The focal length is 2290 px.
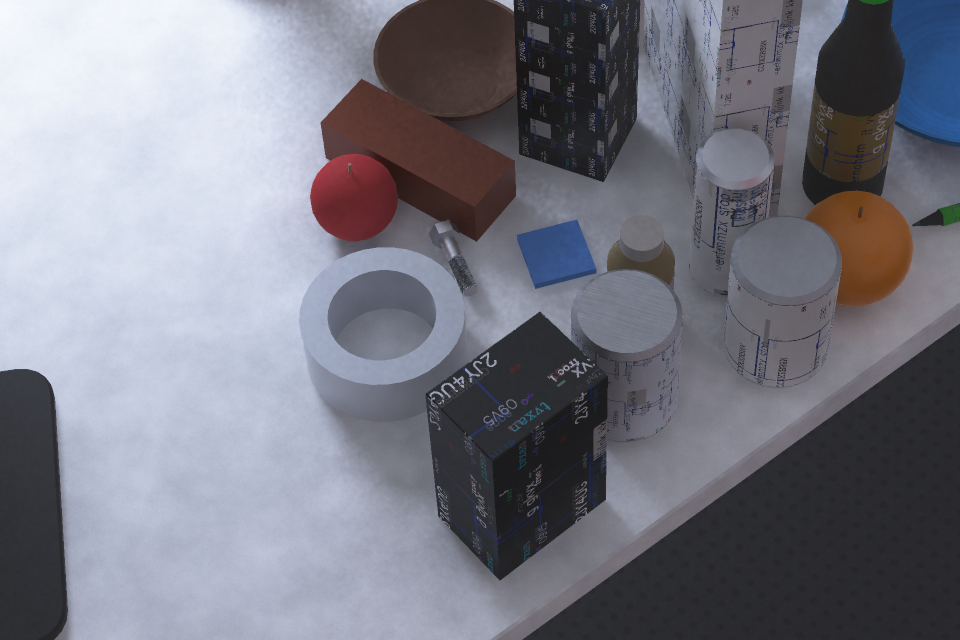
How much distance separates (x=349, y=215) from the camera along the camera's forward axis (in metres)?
1.649

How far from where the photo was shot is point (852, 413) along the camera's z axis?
2.529 metres

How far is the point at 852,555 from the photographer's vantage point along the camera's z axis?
243.1 cm

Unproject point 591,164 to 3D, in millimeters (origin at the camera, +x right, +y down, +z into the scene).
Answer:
(83, -115, 1701)

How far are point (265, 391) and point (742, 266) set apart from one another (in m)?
0.350

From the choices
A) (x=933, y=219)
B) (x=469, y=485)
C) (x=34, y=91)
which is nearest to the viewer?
(x=469, y=485)

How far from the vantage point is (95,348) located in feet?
5.403

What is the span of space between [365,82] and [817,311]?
1.319 ft

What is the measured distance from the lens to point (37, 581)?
153.2 centimetres

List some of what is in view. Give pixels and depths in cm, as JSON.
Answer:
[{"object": "bolt", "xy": [453, 254], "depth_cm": 166.3}, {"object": "bowl", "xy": [449, 57], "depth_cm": 178.2}]

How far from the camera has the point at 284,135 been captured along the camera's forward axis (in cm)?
174.9

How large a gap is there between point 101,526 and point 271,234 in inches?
10.42

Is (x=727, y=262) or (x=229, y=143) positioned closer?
(x=727, y=262)

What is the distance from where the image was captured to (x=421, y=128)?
1694 mm

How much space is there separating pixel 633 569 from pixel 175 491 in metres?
0.942

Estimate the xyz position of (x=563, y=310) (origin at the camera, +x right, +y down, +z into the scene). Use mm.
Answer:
(60, -7, 1650)

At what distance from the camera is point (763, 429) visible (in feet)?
5.211

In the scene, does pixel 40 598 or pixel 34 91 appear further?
pixel 34 91
